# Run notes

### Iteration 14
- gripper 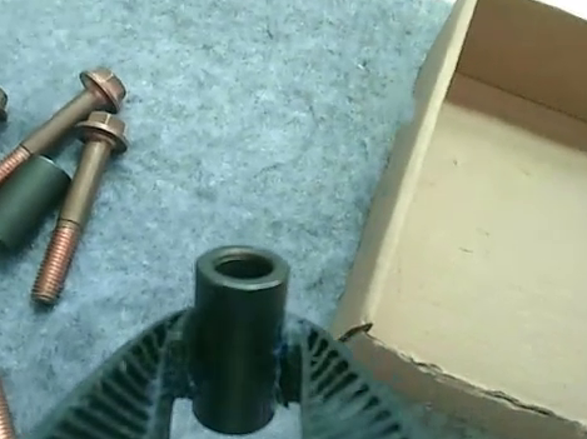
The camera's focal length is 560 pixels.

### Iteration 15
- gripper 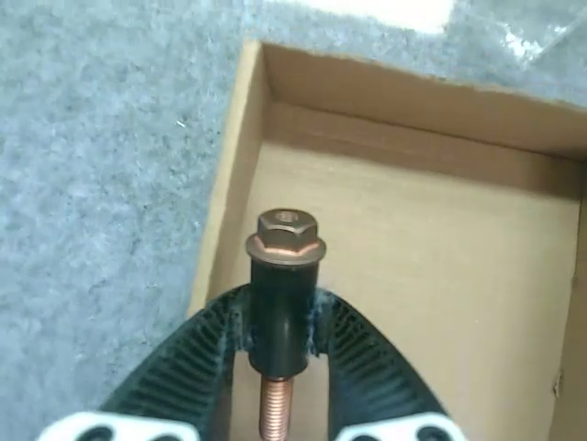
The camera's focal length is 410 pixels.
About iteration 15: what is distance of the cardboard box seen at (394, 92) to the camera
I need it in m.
0.138m.
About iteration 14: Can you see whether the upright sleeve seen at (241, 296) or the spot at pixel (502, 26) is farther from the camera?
The spot at pixel (502, 26).
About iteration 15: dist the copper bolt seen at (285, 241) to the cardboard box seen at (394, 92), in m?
0.068m.
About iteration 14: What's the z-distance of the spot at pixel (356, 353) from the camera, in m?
0.175m.
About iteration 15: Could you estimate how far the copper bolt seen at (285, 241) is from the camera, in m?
0.105m.
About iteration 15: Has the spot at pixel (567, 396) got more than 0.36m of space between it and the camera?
No.
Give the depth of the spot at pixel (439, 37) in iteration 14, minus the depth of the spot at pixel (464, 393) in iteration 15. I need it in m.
0.065m.
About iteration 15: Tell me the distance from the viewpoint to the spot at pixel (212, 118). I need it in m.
0.169m.
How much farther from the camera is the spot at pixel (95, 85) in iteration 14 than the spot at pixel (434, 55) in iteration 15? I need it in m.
0.039m.
